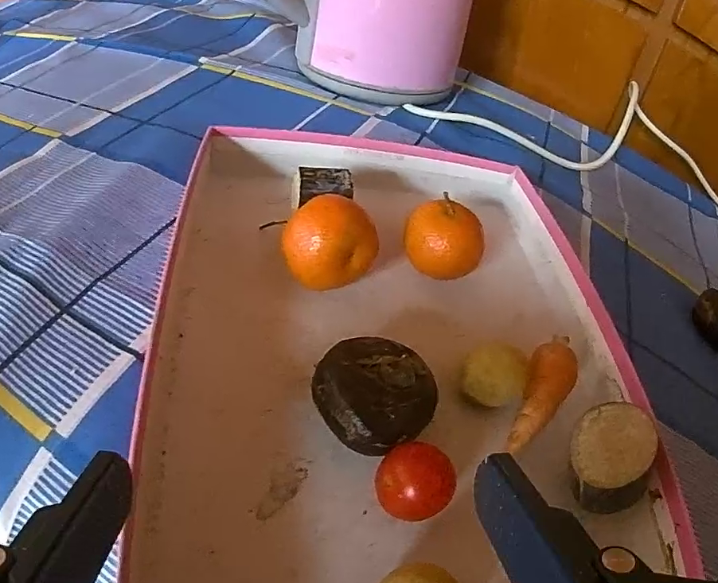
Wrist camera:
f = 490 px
Q1. If I drew a straight line from pixel (x=270, y=331) to the carrot at (x=545, y=390), how long would it be in centimeters?
A1. 11.4cm

Q2. What is the true 3D distance from pixel (x=552, y=372) to pixel (x=524, y=121) in centimeters?
A2. 32.4cm

Q3. Say the depth of the carrot at (x=545, y=390). Measure in centimeters.
A3. 18.5cm

Q4. Do you think pixel (x=633, y=410) or pixel (x=552, y=372) is closer to the camera?
A4. pixel (x=633, y=410)

